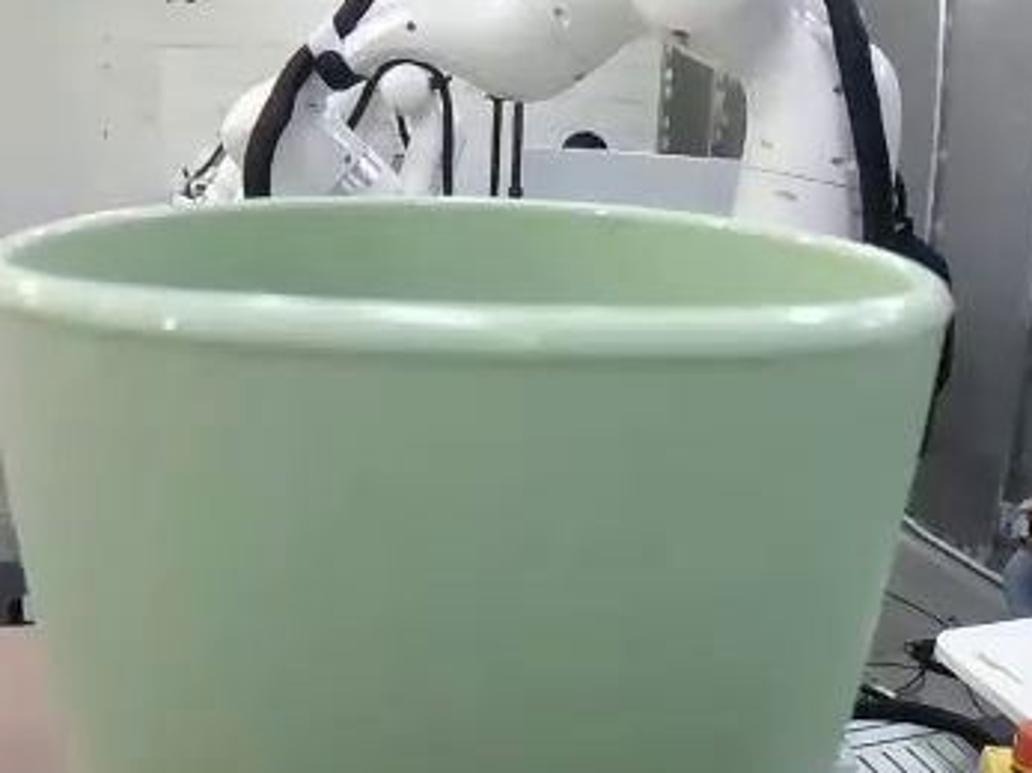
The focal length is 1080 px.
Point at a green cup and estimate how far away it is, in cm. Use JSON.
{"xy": [450, 667], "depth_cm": 6.1}
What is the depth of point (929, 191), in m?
3.37
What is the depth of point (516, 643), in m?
0.06
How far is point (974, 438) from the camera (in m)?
3.28
